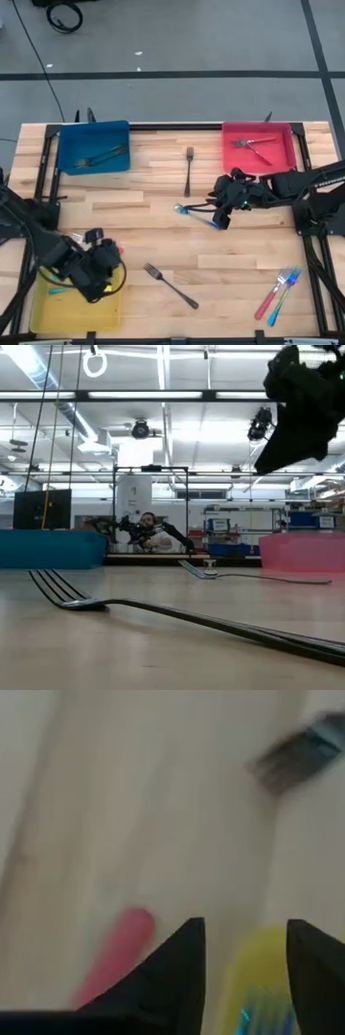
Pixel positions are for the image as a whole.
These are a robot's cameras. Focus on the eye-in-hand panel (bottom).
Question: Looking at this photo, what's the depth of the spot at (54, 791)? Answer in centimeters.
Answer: 24.1 cm

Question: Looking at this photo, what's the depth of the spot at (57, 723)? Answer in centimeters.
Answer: 24.8 cm

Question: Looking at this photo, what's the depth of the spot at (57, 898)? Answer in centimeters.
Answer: 22.9 cm

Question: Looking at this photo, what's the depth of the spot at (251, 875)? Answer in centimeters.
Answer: 21.9 cm

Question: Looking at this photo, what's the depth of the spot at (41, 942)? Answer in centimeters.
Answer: 22.6 cm

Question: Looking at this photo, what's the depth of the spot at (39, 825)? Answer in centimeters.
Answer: 23.8 cm

